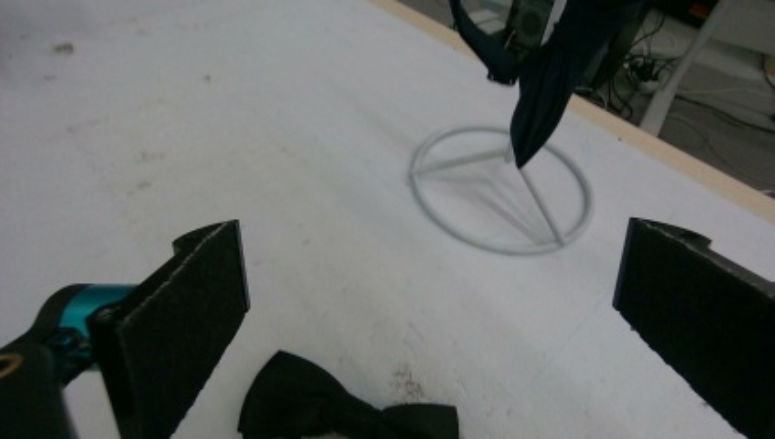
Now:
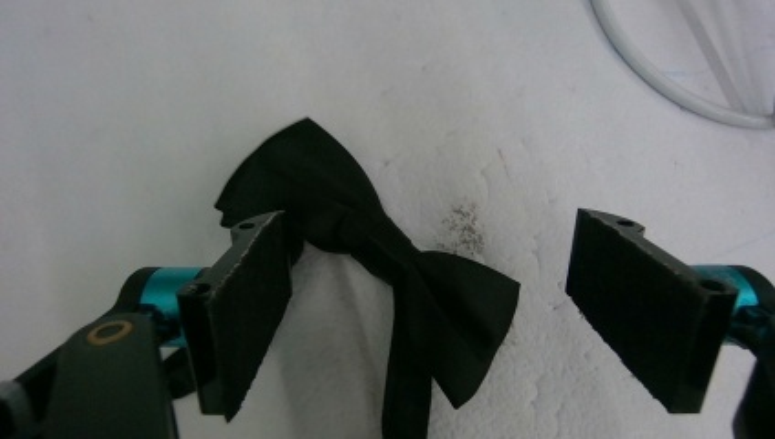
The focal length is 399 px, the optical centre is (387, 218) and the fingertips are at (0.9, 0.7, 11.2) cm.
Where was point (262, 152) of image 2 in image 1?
[257, 385]
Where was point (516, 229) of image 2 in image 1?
[440, 370]
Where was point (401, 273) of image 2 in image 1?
[371, 429]
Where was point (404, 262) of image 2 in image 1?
[372, 420]
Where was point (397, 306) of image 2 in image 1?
out of view
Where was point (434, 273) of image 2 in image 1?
[395, 421]
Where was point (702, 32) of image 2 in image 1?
[498, 207]
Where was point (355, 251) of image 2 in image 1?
[337, 427]
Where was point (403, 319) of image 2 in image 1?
out of view
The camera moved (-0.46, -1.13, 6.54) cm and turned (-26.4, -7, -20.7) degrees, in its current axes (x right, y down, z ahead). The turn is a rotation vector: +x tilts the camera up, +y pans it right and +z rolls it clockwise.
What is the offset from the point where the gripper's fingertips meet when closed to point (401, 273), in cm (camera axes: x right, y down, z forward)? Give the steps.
In image 1: (371, 429)
Lens distortion: small
Without the rotation = (371, 429) rotated by (26.4, 7, 20.7) degrees = (385, 223)
Disparity in y = 223 − 273 = -50 px
Pixels from centre = 223 − 218 = 5 px
Depth = (focal length × move down − pixels from centre × move ahead) ÷ disparity = (399 × (-1.13) − 5 × 6.54) ÷ (-50) = (-450.87 − 32.7) ÷ (-50) = -483.57 ÷ (-50) = 9.7 cm
Right of the camera = (x − centre x) × depth ÷ focal length = (401 − 387) × 9.7 ÷ 399 = 0.3 cm
Down from the camera = (y − centre y) × depth ÷ focal length = (273 − 218) × 9.7 ÷ 399 = 1.3 cm
Offset = (right, down, depth) − fingertips = (0.3, 1.3, 9.7) − (0.9, 0.7, 11.2) = (-0.6, 0.6, -1.5) cm
Between the fingers? yes
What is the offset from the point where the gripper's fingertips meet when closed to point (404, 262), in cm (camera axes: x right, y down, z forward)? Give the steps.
In image 1: (372, 420)
Lens distortion: small
Without the rotation = (372, 420) rotated by (26.4, 7, 20.7) degrees = (388, 217)
Disparity in y = 217 − 262 = -45 px
Pixels from centre = 217 − 218 = -1 px
Depth = (focal length × move down − pixels from centre × move ahead) ÷ disparity = (399 × (-1.13) − (-1) × 6.54) ÷ (-45) = (-450.87 − (-6.54)) ÷ (-45) = -444.33 ÷ (-45) = 9.9 cm
Right of the camera = (x − centre x) × depth ÷ focal length = (404 − 387) × 9.9 ÷ 399 = 0.4 cm
Down from the camera = (y − centre y) × depth ÷ focal length = (262 − 218) × 9.9 ÷ 399 = 1.1 cm
Offset = (right, down, depth) − fingertips = (0.4, 1.1, 9.9) − (0.9, 0.7, 11.2) = (-0.5, 0.4, -1.3) cm
Between the fingers? yes
